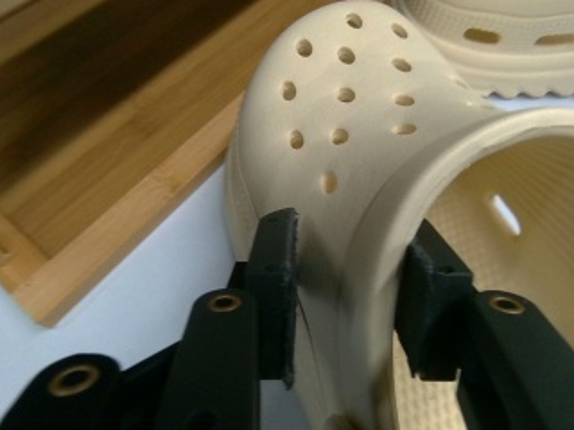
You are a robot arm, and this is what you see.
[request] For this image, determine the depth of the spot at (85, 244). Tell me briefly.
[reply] Roughly 7.1 inches from the viewpoint.
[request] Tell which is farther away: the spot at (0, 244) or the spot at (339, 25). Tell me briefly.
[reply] The spot at (0, 244) sits farther back.
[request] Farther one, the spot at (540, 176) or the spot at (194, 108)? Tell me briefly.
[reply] The spot at (194, 108).
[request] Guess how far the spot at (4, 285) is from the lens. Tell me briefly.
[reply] It's roughly 6.8 inches from the lens.
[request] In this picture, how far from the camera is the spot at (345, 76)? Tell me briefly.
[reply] It's about 5.2 inches away.
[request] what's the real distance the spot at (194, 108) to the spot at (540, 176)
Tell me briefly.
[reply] The distance is about 7.1 inches.
